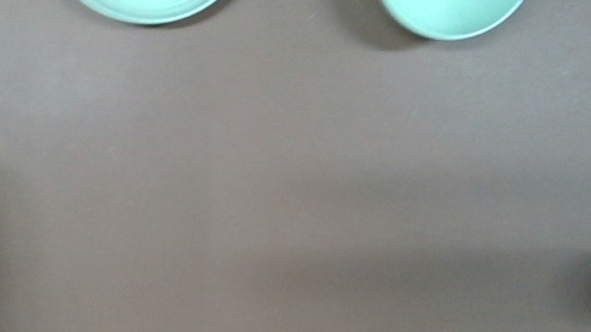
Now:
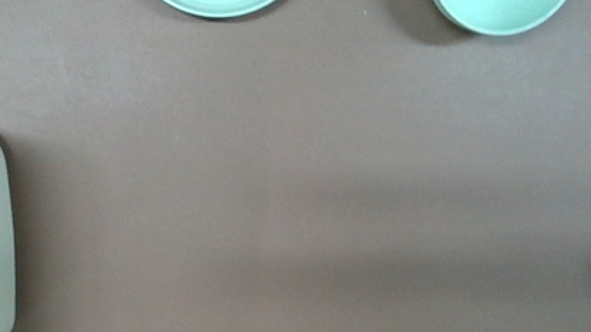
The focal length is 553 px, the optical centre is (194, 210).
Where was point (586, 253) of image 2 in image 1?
[554, 270]
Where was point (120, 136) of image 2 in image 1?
[53, 152]
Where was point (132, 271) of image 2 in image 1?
[71, 295]
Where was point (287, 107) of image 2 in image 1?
[231, 118]
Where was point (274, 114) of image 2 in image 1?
[217, 126]
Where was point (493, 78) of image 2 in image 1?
[451, 85]
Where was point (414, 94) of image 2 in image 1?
[366, 103]
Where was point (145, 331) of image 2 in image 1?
out of view
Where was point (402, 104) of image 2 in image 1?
[354, 113]
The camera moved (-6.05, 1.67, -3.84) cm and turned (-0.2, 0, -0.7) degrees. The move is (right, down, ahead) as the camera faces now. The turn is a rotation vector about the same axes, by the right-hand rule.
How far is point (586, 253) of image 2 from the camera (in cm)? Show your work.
Same point in image 1: (554, 270)
Lens distortion: small
Corrected for the turn = (554, 270) rotated by (0.2, 0, 0.7) degrees = (553, 272)
Shift in x = 553 - 586 = -33 px
Pixels from centre = 553 - 194 = 359 px
Depth = (focal length * move right - pixels from centre * move ahead) / shift = (553 * (-6.05) - 359 * (-3.84)) / (-33) = (-3345.65 - (-1378.56)) / (-33) = -1967.09 / (-33) = 59.6 cm
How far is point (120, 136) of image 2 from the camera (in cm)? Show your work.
Same point in image 1: (53, 152)
Lens distortion: small
Corrected for the turn = (53, 152) rotated by (0.2, 0, 0.7) degrees = (54, 148)
Shift in x = 54 - 120 = -66 px
Pixels from centre = 54 - 194 = -140 px
Depth = (focal length * move right - pixels from centre * move ahead) / shift = (553 * (-6.05) - (-140) * (-3.84)) / (-66) = (-3345.65 - 537.6) / (-66) = -3883.25 / (-66) = 58.8 cm
